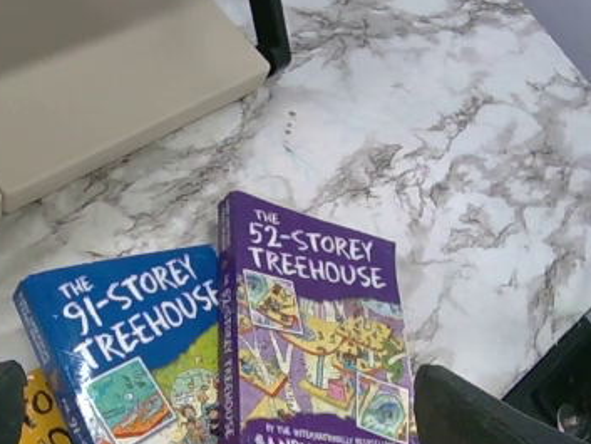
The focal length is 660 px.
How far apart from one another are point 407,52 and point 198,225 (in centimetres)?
30.0

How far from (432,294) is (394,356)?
9.8cm

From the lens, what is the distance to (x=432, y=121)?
1.999 ft

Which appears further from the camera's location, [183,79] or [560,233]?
[560,233]

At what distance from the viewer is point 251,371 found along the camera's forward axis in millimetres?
353

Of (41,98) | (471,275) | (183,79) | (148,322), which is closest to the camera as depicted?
(148,322)

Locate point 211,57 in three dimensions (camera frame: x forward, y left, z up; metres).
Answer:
(0.495, 0.062, 0.120)

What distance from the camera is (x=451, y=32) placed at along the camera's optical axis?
0.686 meters

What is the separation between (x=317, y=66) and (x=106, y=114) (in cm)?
21.4

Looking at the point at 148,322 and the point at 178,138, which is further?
the point at 178,138

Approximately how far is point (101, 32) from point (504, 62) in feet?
1.382

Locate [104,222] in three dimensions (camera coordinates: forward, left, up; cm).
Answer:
(42.4, 12.5, 0.0)

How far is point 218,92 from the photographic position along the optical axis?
48.3 centimetres

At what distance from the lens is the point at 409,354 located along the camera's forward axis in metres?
0.475

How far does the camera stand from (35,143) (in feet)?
1.313

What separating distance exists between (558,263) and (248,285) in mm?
325

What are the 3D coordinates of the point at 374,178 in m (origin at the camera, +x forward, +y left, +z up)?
(0.545, -0.063, 0.034)

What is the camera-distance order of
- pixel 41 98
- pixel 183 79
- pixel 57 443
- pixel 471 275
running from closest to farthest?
1. pixel 57 443
2. pixel 41 98
3. pixel 183 79
4. pixel 471 275

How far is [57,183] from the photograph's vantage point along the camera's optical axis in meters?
0.407

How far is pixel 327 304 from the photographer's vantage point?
42.6cm

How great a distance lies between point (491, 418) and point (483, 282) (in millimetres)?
451

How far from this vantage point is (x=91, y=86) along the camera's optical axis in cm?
43.8
